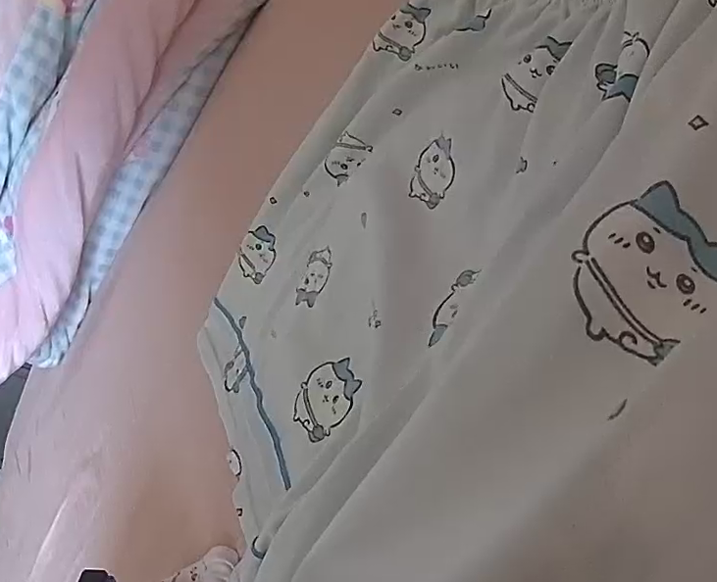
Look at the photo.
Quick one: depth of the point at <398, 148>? about 0.324 meters
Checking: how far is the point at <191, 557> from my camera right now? about 0.334 meters
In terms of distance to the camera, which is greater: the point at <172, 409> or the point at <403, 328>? the point at <172, 409>
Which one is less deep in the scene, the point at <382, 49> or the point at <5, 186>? the point at <382, 49>
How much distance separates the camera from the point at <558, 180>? about 0.198 meters
